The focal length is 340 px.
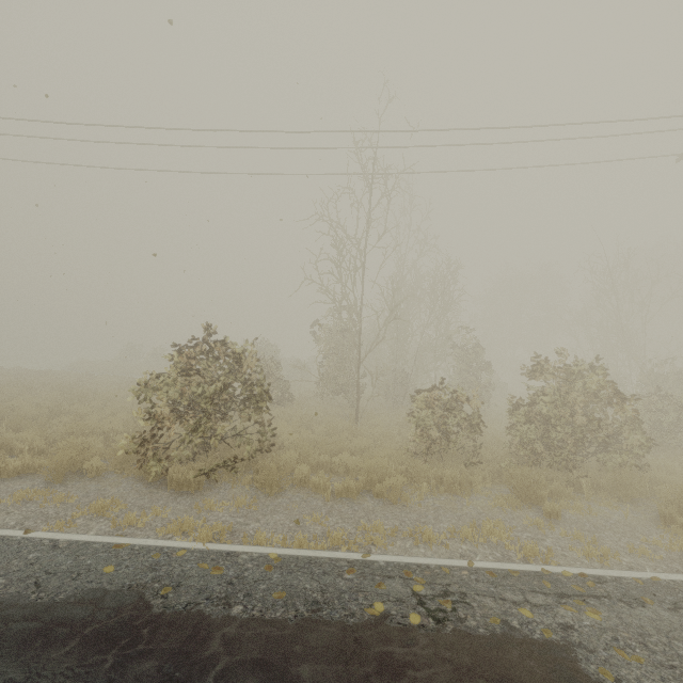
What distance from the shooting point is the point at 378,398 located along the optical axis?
826 inches

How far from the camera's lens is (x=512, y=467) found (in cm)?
732

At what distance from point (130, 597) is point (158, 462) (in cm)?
400

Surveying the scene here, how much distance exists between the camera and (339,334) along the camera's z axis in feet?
56.3

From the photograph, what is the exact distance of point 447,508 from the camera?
680 centimetres

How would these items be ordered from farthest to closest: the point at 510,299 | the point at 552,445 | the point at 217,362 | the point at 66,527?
the point at 510,299, the point at 552,445, the point at 217,362, the point at 66,527

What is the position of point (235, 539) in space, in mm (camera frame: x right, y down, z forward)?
(-1613, 3007, 5188)

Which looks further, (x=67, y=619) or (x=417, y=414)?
(x=417, y=414)

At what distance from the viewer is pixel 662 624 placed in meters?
3.73

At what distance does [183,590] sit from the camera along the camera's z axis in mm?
3801

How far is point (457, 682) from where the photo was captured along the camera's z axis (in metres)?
2.88

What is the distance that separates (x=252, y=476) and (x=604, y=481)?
28.2 ft

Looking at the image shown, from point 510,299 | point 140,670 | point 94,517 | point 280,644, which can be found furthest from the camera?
point 510,299

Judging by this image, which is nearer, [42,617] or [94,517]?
[42,617]

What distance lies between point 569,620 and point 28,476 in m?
9.58

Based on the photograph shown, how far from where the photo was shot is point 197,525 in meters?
5.58

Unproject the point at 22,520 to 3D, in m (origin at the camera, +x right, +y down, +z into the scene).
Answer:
(-5.02, 2.82, 5.38)

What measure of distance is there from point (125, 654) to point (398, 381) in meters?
16.3

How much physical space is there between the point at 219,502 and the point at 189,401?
7.68 ft

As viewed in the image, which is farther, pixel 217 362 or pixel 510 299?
pixel 510 299

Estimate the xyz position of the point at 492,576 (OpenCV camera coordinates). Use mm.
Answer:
(1954, 3044, 4418)
